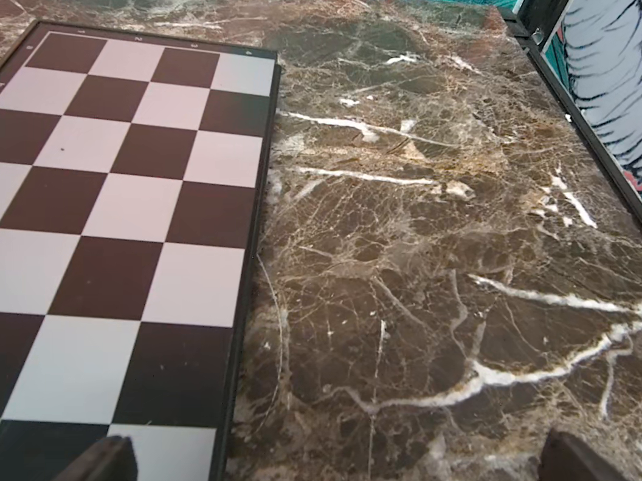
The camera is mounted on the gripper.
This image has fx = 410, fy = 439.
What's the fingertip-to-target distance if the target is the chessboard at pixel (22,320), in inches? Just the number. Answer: 4.6
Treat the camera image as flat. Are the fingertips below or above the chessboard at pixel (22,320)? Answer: below
